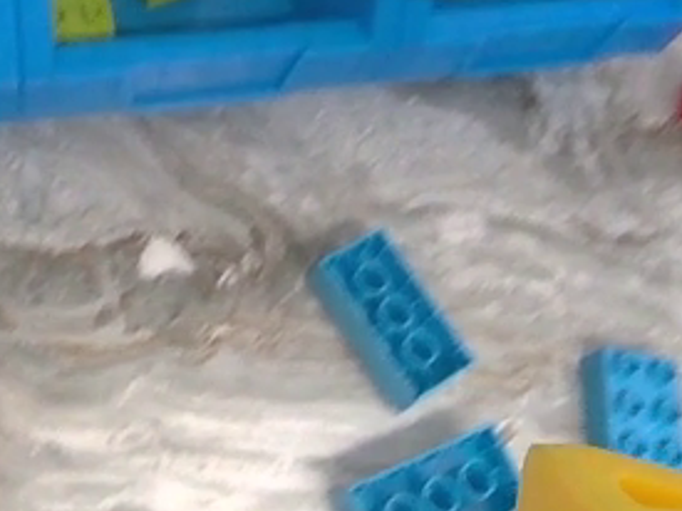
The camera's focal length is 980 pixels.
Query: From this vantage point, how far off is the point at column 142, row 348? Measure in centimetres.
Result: about 37.3 centimetres
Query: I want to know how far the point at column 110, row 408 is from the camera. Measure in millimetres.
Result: about 360 millimetres
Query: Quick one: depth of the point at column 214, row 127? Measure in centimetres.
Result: about 41.9 centimetres
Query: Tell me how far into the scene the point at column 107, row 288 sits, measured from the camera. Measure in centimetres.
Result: about 37.7 centimetres
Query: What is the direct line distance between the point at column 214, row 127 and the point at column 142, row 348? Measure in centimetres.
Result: about 10.4 centimetres
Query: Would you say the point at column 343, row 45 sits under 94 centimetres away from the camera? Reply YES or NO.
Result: YES
